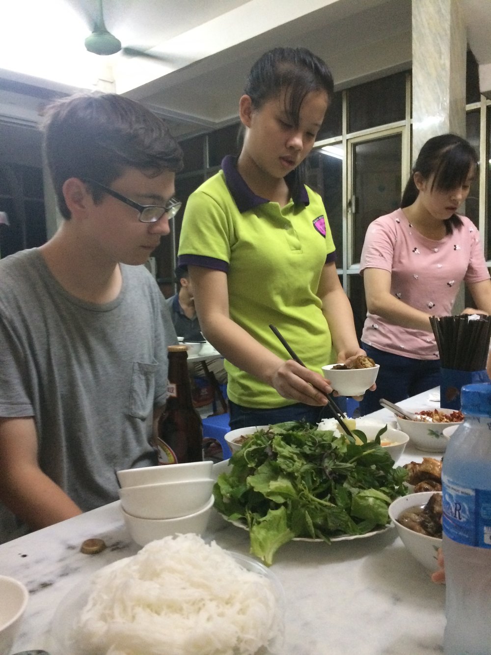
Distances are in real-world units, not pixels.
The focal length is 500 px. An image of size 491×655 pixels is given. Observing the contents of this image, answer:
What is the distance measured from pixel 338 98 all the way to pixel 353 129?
1.15ft

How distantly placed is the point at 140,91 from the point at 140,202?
15.1ft

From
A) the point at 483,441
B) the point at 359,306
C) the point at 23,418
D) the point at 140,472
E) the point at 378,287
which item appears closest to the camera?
the point at 483,441

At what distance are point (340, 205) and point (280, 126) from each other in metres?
3.62

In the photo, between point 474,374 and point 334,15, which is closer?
point 474,374

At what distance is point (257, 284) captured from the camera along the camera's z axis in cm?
138

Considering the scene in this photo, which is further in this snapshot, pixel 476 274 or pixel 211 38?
pixel 211 38

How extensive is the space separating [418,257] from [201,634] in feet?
5.91

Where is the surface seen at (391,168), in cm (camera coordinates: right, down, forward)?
(129, -141, 444)

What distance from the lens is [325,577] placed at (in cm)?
68

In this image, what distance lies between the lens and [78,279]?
3.90 ft

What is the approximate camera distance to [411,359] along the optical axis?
203cm

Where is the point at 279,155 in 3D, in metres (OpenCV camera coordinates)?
(0.09, -0.46, 1.36)

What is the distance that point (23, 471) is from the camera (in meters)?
1.01

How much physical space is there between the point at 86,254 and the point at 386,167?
388 centimetres

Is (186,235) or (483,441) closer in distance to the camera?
(483,441)

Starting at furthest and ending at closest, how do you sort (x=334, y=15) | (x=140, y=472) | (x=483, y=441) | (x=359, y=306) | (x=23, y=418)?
(x=359, y=306) > (x=334, y=15) > (x=23, y=418) > (x=140, y=472) > (x=483, y=441)

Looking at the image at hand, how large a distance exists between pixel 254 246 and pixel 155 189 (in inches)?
12.9

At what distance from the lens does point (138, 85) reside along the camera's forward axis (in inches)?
196

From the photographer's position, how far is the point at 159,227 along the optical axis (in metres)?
1.17

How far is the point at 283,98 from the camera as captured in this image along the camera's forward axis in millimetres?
1298

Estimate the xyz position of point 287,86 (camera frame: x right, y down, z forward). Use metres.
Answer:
(0.11, -0.62, 1.29)

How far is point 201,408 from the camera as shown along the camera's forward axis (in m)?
4.11
